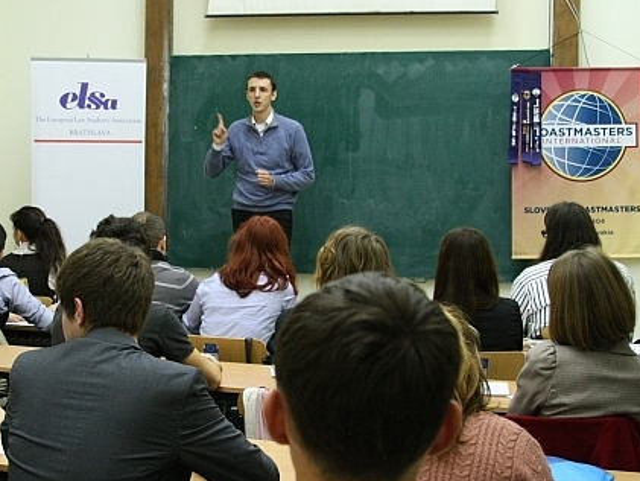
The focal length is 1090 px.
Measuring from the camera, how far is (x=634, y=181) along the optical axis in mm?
7140

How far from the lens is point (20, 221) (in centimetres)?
625

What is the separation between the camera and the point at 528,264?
7372mm

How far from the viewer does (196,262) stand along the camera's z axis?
7827mm

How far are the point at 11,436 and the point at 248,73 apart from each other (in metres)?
5.36

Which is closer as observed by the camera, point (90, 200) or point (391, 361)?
point (391, 361)

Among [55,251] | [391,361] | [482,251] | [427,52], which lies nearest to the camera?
[391,361]

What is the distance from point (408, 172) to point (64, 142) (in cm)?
240

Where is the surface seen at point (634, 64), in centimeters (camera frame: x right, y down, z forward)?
(202, -113, 716)

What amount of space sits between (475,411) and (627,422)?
1.04 meters

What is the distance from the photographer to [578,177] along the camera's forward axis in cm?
717

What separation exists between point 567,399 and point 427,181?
4.33 meters

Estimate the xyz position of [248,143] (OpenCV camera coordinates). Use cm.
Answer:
(-48, -65, 728)

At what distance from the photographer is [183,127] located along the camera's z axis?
7718 millimetres

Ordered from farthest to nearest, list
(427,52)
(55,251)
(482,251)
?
1. (427,52)
2. (55,251)
3. (482,251)

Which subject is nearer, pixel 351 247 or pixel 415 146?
pixel 351 247

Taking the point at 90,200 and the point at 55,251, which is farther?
the point at 90,200

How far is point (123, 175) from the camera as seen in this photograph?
7.54 m

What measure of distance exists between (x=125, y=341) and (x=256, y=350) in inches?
89.9

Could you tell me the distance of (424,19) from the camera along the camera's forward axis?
24.2 feet

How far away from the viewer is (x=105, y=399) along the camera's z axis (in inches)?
93.0

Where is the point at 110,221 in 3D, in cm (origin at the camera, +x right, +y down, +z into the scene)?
(-103, -9, 528)

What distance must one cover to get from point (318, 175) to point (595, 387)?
4.53m
